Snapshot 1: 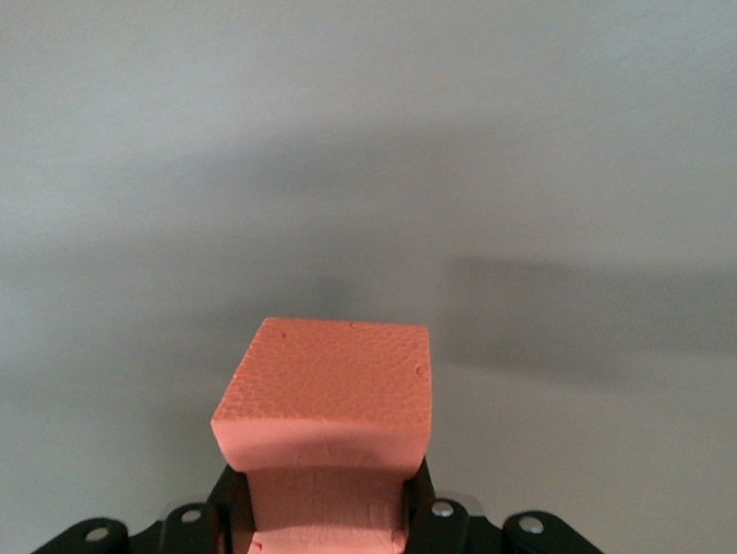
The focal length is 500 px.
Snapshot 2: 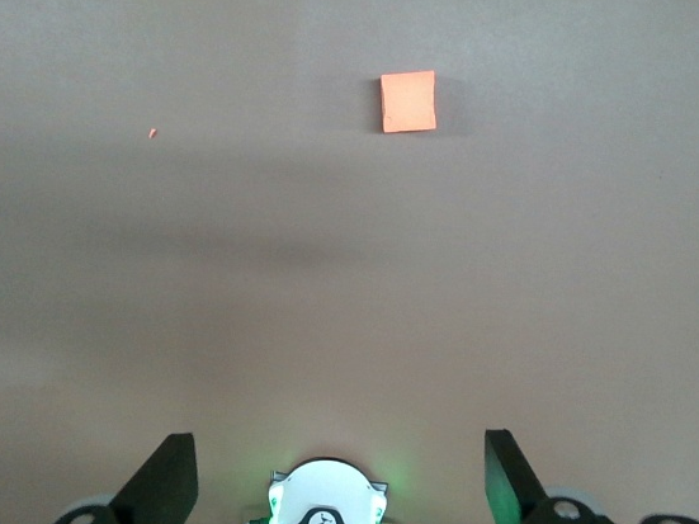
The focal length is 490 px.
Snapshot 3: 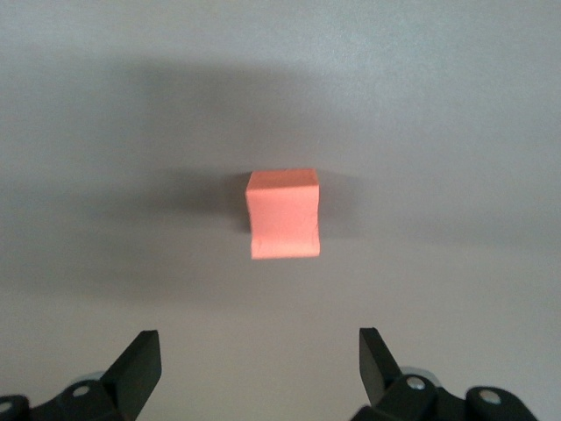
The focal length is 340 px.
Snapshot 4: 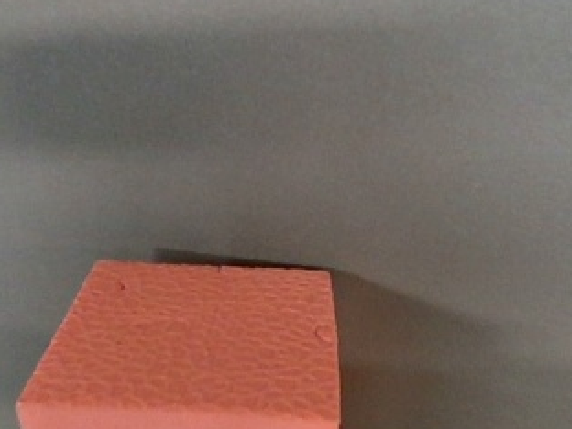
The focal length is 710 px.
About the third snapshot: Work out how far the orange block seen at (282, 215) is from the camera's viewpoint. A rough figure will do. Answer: 28 cm
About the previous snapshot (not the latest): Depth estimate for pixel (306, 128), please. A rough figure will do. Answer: 31 cm
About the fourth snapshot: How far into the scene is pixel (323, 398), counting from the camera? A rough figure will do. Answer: 13 cm
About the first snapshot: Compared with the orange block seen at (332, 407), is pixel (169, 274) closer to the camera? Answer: nope
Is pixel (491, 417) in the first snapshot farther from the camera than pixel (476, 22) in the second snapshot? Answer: nope
